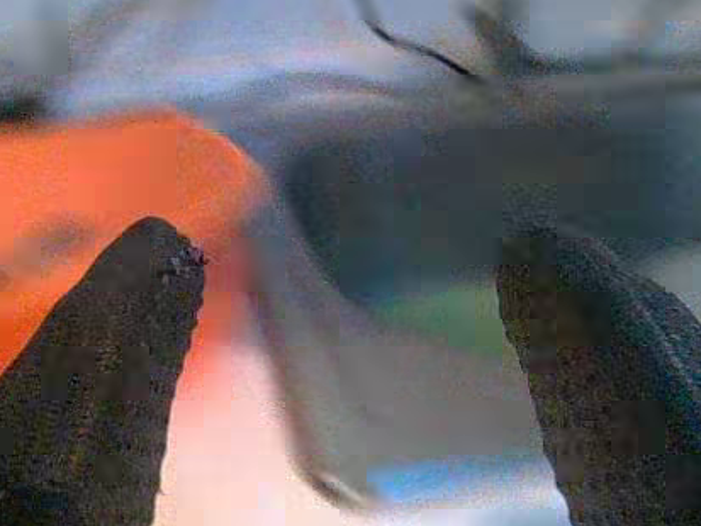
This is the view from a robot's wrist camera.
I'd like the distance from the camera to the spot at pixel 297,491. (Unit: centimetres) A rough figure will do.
20 cm
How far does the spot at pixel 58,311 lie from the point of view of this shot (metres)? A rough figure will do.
0.08 m
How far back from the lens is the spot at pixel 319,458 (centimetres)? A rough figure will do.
21 cm
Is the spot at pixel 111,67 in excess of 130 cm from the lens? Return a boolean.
False
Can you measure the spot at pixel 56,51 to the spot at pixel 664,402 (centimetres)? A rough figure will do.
57 cm
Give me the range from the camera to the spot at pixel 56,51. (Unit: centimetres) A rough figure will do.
53 cm
